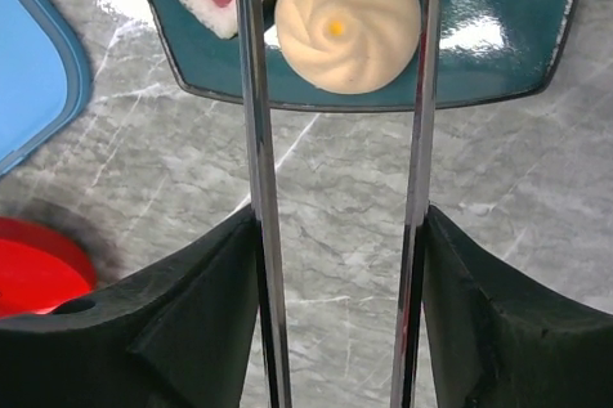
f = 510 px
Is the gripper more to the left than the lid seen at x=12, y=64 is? No
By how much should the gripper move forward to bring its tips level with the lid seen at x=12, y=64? 5.1 in
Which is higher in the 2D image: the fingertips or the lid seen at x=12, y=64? The lid seen at x=12, y=64
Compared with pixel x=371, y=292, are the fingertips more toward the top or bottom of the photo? Top
